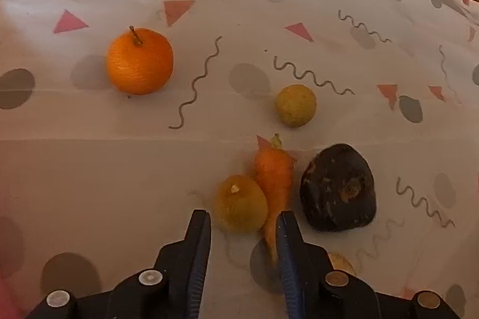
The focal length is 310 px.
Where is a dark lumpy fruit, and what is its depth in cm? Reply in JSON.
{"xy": [337, 188], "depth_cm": 15.4}
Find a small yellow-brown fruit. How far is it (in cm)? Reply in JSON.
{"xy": [240, 203], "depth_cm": 14.0}
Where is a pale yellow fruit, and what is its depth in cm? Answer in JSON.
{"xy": [295, 106], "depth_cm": 18.5}
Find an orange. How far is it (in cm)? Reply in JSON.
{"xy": [140, 61], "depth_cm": 15.2}
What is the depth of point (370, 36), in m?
0.282
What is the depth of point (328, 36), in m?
0.258
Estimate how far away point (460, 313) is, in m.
0.156
